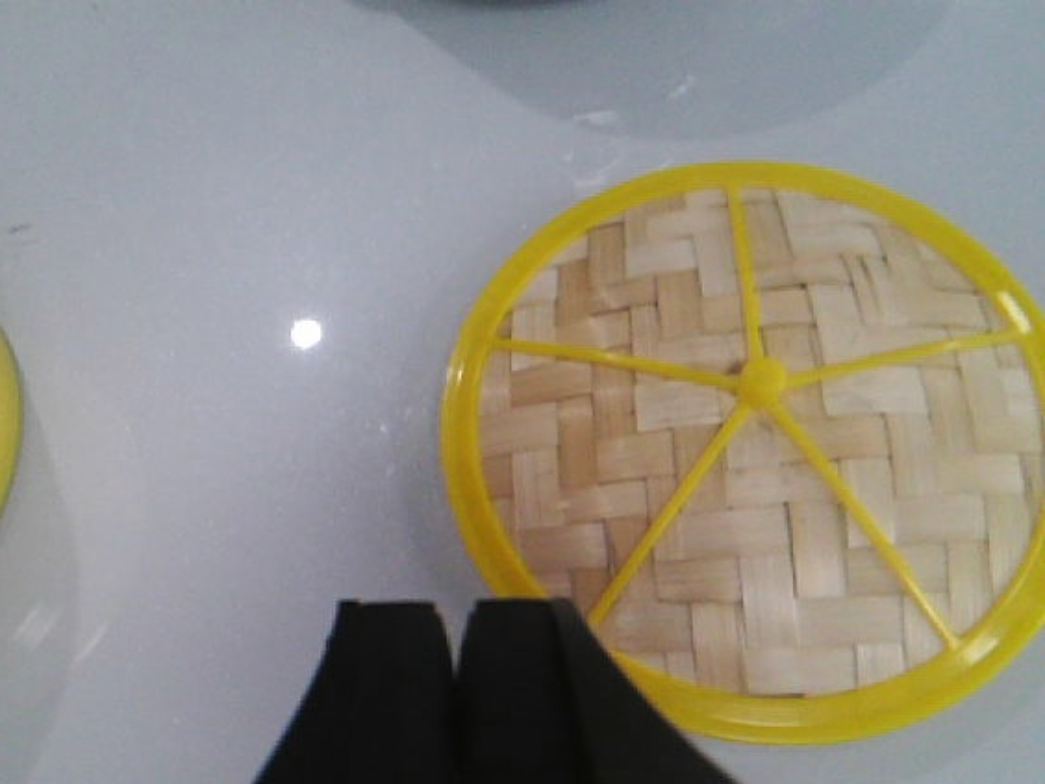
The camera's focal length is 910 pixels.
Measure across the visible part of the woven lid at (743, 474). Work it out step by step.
True span ≈ 21.6 cm
Opposite edges: (743, 164), (743, 738)
Span in pixels = 738 − 164 = 574 px
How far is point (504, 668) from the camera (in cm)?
10.3
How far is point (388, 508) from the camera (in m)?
0.350
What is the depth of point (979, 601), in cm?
29.1
